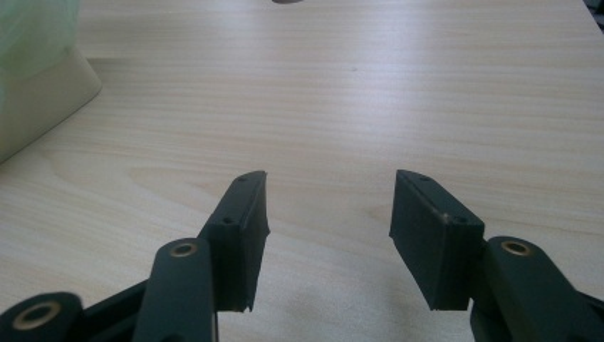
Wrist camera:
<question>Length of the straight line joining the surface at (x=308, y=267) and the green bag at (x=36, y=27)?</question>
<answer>roughly 0.238 meters</answer>
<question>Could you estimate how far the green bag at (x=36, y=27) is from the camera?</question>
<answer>0.206 meters.</answer>
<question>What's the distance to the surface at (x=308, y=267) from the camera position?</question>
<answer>The surface at (x=308, y=267) sits about 0.132 meters away.</answer>
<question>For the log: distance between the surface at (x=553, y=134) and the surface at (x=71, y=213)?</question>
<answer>My estimate is 0.263 meters.</answer>
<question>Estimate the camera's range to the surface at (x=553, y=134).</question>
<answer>0.158 meters from the camera.</answer>
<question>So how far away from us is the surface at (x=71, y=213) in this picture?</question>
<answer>0.174 meters, roughly.</answer>
